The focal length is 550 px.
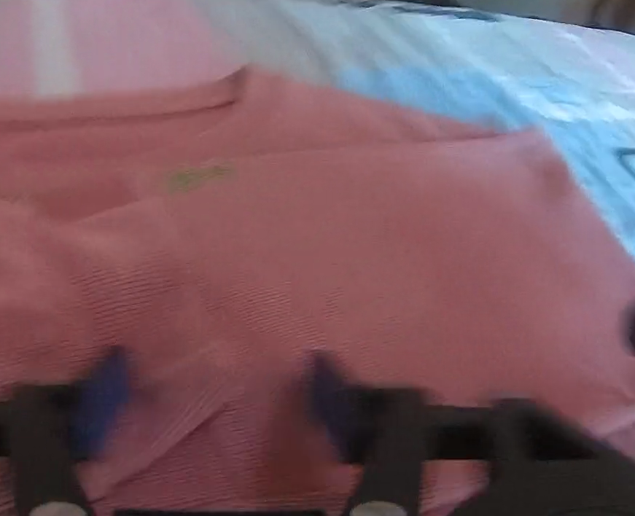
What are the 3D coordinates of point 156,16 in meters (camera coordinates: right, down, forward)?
(-0.111, -0.174, 0.350)

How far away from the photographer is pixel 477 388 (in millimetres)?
182

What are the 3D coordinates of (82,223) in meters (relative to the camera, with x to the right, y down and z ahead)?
(-0.085, -0.012, 0.184)

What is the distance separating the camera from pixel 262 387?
6.43 inches

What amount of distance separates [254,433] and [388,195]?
0.133 m

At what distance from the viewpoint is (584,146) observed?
355 millimetres

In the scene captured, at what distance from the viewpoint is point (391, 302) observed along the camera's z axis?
20.1cm

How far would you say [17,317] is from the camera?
0.444ft

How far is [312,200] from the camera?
233 mm

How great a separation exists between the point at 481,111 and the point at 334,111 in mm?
120

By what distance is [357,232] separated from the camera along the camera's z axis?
0.224 m

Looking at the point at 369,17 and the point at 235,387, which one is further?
the point at 369,17

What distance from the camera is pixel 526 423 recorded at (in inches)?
3.61

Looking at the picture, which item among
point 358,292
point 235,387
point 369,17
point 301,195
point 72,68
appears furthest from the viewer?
point 369,17

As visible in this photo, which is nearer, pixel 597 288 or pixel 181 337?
pixel 181 337

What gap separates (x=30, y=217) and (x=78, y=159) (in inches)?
2.47

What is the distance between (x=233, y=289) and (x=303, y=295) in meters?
0.025

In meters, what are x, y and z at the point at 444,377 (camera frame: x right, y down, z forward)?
(0.045, 0.041, 0.182)

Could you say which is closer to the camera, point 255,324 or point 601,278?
point 255,324

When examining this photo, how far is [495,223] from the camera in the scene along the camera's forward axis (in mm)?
252

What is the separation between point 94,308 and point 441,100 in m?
0.271

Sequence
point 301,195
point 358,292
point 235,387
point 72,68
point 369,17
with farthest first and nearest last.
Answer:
1. point 369,17
2. point 72,68
3. point 301,195
4. point 358,292
5. point 235,387

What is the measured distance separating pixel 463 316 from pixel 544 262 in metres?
0.065
